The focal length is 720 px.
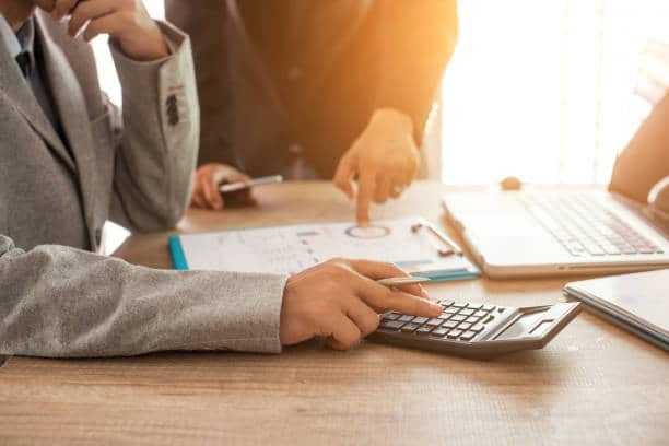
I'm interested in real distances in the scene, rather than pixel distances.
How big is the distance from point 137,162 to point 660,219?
890 mm

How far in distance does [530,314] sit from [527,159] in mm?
2551

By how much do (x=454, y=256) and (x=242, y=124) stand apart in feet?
2.88

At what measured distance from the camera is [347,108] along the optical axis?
6.26 feet

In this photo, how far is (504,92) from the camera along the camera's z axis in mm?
3045

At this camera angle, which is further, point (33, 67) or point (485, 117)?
point (485, 117)

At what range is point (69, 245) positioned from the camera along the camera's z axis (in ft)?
3.64

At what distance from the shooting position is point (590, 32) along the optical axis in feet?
9.79

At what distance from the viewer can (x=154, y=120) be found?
124 centimetres

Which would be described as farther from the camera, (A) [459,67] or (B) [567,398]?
(A) [459,67]

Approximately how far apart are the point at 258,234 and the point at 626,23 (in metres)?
2.37

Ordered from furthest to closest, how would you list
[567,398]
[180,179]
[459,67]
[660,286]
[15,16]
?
[459,67], [180,179], [15,16], [660,286], [567,398]

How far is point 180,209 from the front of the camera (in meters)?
1.33

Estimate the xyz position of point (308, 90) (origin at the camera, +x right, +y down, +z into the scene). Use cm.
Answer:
(-7, -35, 188)

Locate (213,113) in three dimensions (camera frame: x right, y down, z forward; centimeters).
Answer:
(-29, -26, 173)

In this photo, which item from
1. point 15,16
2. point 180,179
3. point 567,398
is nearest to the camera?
point 567,398

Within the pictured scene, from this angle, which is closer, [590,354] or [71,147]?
[590,354]

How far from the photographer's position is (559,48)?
2975mm

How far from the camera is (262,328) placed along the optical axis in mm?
711

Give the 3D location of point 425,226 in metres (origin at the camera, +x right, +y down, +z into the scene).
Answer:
(0.15, 0.01, 1.17)

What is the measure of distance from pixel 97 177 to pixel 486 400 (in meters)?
0.84

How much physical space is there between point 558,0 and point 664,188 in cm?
203

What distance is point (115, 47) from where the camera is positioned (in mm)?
1173
